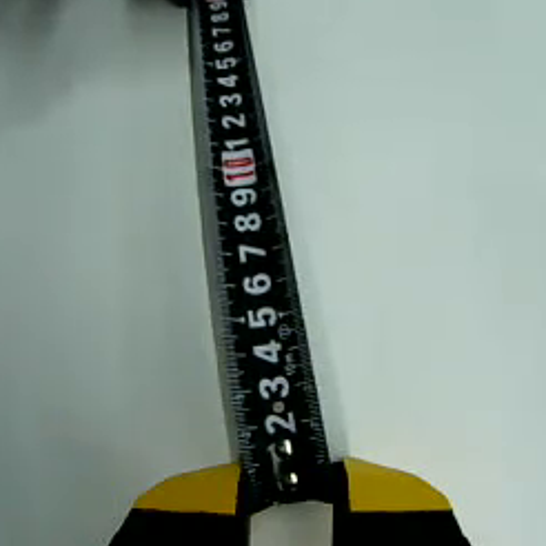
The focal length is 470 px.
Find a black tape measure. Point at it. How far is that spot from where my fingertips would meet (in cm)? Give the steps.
Where the fingertips would meet: pixel (307, 446), depth ≈ 12.5 cm
Black tape measure: pixel (267, 362), depth ≈ 11.7 cm
Ahead = object depth − fingertip depth = 11.7 − 12.5 = -0.8 cm
Right of the fingertips ≈ -1.1 cm
Down from the fingertips ≈ -2.8 cm
Straight-line distance = √(ahead² + right² + down²) = √((-0.8)² + (-1.1)² + (-2.8)²) = 3.1 cm
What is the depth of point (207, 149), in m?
0.148
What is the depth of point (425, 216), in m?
0.156
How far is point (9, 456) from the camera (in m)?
0.124
